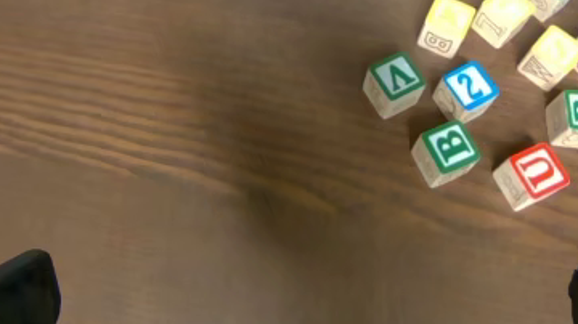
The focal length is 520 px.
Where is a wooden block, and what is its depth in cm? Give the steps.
Location: (394, 81)
Endpoints: (368, 96), (420, 71)
Span in pixels = sqrt((420 - 368)^2 + (96 - 71)^2) = 58 px
Physical span: about 4.0 cm
Distance from the camera = focal length * physical span / span in pixels = 520 * 4.0 / 58 = 35.9 cm
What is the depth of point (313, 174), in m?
0.352
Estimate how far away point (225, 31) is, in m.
0.400
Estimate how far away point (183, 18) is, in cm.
40.4
